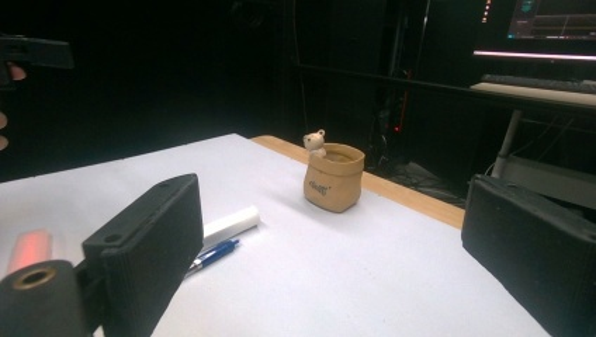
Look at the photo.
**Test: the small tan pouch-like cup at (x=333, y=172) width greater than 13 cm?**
Nope

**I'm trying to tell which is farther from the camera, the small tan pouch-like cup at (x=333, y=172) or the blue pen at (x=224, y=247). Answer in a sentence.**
Depth comparison of the small tan pouch-like cup at (x=333, y=172) and the blue pen at (x=224, y=247): the farther is the small tan pouch-like cup.

